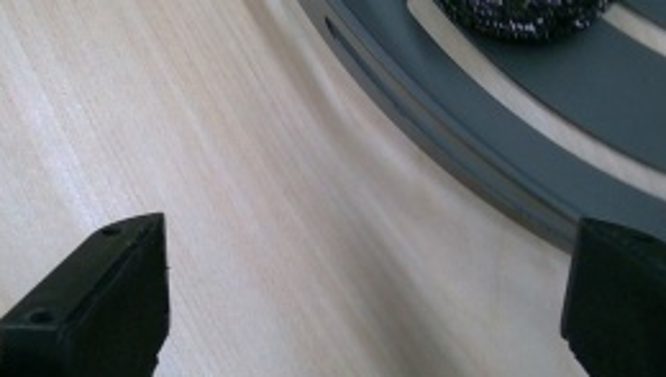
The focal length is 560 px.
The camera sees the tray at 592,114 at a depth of 174 millimeters.
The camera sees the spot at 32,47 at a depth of 181 millimeters.
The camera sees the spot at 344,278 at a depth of 172 millimeters.
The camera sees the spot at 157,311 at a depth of 91 millimeters.
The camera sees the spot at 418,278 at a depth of 172 millimeters.
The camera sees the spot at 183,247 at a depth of 174 millimeters.
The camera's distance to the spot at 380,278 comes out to 172 millimeters.
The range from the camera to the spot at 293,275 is 173 millimeters.
